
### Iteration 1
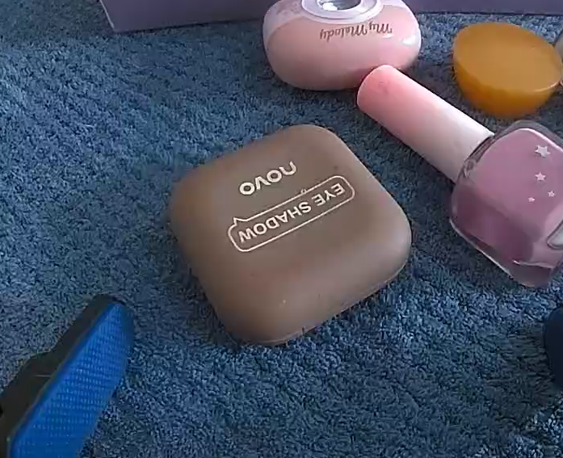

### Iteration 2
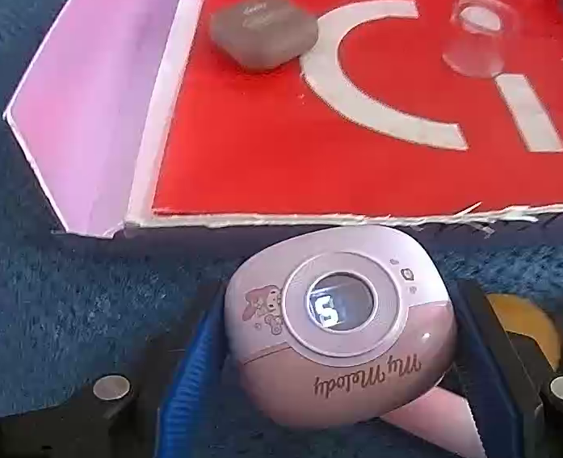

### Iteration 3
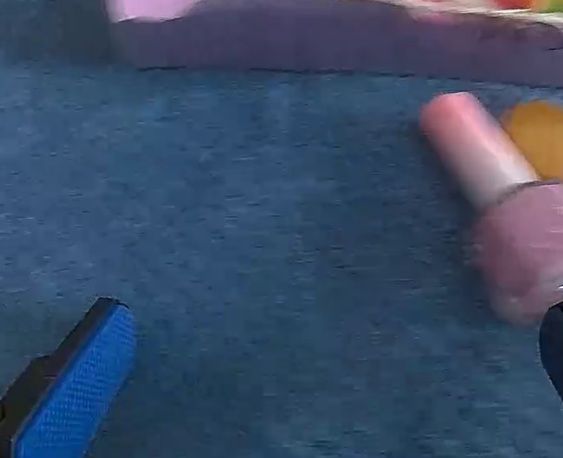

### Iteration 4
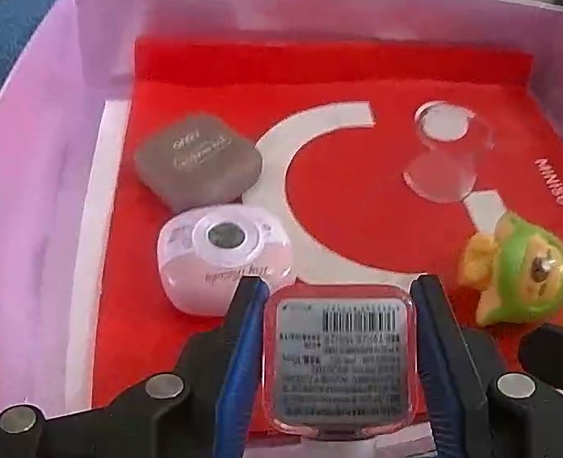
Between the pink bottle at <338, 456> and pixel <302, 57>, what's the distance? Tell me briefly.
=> Just about 232mm.
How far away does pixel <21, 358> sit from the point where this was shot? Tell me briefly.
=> It's 162mm away.
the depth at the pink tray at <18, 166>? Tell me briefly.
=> Depth: 177mm.
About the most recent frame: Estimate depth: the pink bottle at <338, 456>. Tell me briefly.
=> 95mm, roughly.
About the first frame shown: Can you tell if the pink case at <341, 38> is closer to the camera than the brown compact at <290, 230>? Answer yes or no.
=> no
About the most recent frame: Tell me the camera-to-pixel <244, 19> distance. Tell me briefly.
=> The depth is 258mm.
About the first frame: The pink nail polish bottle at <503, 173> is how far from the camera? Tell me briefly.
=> 111mm from the camera.
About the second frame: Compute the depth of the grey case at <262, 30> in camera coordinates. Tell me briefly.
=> Estimated at 241mm.
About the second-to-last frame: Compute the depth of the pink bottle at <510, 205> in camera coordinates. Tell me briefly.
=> 126mm.
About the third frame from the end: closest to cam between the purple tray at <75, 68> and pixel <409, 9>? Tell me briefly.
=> The closer one is the purple tray at <75, 68>.
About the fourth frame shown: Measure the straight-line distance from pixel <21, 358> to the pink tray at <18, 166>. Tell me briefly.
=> Straight line: 73mm.
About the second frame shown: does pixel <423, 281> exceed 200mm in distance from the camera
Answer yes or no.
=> no
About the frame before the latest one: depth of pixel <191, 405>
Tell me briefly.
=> Pixel <191, 405> sits about 113mm away.
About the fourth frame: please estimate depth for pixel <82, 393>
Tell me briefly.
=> The camera is 163mm from pixel <82, 393>.
